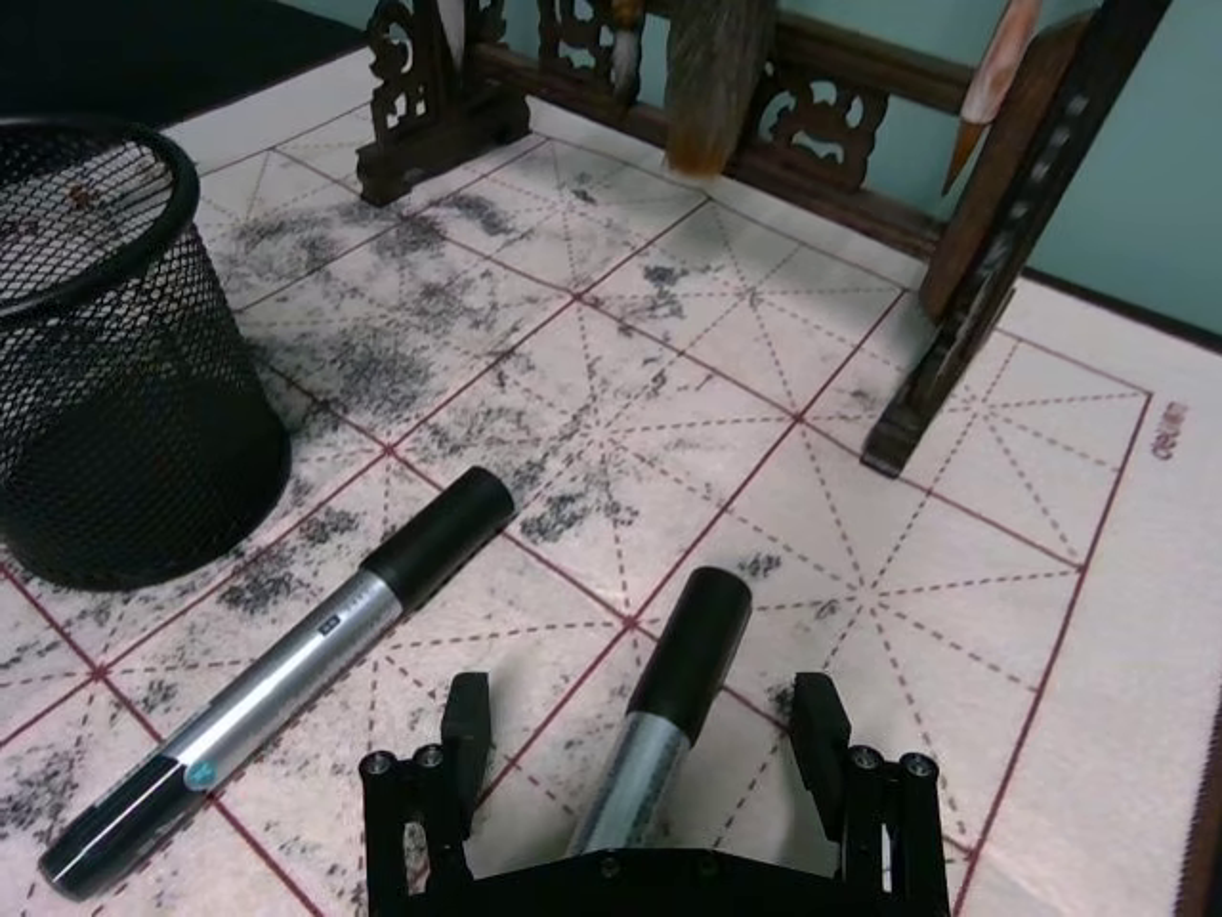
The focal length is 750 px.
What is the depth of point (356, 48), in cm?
44.4
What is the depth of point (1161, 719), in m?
0.20
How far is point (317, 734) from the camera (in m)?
0.19
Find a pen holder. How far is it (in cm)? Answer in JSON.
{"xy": [115, 365], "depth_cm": 16.9}
